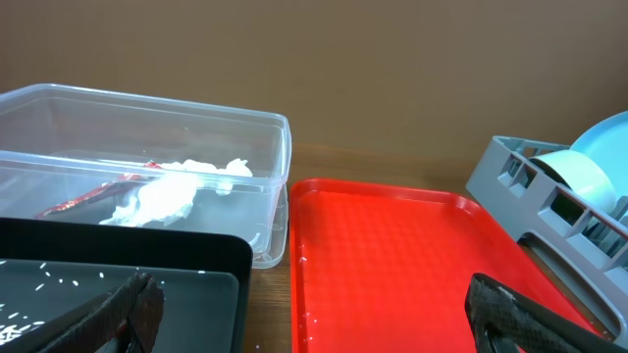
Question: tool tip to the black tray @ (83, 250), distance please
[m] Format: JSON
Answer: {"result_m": 0.285}

